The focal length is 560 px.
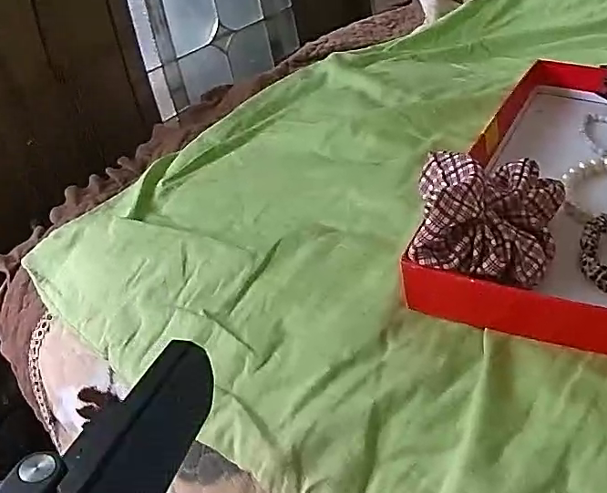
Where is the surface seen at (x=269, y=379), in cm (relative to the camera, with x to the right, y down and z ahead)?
(-1.8, 6.3, 26.2)

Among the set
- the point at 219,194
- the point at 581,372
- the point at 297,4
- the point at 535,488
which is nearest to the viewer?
the point at 535,488

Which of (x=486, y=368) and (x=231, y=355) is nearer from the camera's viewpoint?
(x=486, y=368)

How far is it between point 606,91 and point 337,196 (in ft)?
0.74

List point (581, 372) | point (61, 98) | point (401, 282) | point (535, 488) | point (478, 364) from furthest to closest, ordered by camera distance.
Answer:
point (61, 98) > point (401, 282) > point (478, 364) > point (581, 372) > point (535, 488)

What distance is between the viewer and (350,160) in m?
0.39

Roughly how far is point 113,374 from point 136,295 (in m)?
0.05

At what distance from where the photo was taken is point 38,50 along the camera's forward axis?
0.73 m

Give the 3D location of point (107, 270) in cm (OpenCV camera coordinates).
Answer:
(-13.7, 1.9, 37.2)

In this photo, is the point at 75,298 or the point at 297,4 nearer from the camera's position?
the point at 75,298

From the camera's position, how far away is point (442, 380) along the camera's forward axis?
23.0 cm

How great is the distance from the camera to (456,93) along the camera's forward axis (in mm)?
444

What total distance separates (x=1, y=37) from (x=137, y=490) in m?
0.79

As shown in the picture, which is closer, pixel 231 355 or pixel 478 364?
pixel 478 364

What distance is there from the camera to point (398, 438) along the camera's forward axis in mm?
218

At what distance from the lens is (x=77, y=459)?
8.0 centimetres

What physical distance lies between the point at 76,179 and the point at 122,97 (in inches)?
5.92

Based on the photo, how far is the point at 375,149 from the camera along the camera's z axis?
1.292 feet

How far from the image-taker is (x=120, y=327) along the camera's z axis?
0.33 meters

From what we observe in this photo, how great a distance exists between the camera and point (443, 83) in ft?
1.51

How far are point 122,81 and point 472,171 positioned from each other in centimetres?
74.3

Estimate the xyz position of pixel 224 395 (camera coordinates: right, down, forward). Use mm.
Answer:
(-41, 72, 267)

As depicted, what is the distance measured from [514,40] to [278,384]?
1.494 ft
